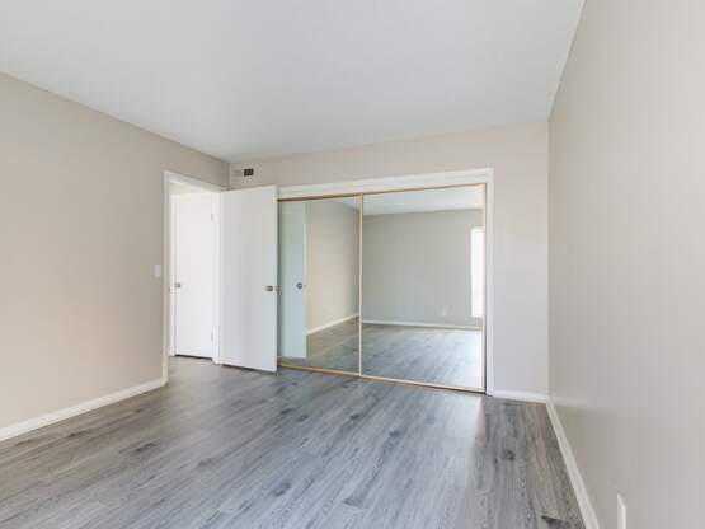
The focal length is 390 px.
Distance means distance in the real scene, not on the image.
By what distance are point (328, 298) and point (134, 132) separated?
8.57 feet

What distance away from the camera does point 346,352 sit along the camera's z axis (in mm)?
4632

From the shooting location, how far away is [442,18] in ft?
6.85

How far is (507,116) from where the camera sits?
3.45 metres

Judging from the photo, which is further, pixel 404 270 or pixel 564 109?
pixel 404 270

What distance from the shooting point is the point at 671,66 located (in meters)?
0.99

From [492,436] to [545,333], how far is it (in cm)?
118

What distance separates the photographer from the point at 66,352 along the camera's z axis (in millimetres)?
2903

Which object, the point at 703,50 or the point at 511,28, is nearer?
the point at 703,50

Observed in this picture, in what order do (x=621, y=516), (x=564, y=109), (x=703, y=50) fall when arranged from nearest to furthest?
(x=703, y=50) → (x=621, y=516) → (x=564, y=109)

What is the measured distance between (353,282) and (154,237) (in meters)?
2.12

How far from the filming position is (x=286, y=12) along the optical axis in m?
1.98

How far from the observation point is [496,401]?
3.52 m

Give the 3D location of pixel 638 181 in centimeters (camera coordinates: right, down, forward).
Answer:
(85, -25, 122)

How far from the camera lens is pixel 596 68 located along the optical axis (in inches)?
69.6

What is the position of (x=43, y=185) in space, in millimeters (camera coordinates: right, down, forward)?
(-2279, -586, 2743)

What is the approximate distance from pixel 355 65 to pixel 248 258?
8.42 ft

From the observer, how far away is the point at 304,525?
5.80ft

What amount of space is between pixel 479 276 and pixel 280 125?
251cm

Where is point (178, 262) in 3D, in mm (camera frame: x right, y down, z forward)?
(-2331, -26, 5074)

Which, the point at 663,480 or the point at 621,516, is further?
the point at 621,516

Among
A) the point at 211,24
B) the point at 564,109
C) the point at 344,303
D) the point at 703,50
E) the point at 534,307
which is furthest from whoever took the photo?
the point at 344,303

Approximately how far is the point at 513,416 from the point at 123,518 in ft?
8.96
